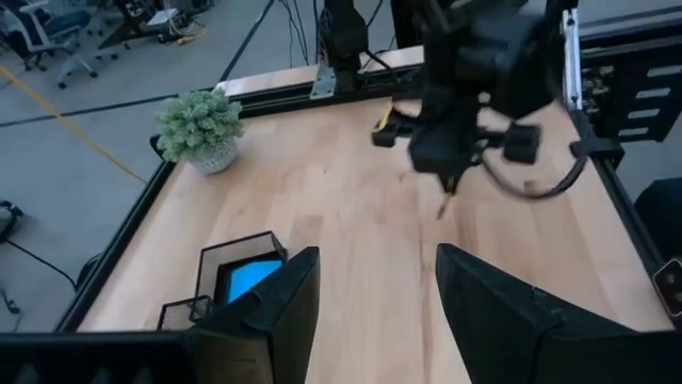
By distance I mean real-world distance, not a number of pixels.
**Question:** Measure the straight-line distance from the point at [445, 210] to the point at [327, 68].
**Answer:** around 45.9 cm

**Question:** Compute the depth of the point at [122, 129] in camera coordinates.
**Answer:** around 289.9 cm

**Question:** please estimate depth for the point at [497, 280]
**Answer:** around 7.8 cm

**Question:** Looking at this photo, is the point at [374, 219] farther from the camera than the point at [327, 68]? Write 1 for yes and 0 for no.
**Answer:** 0

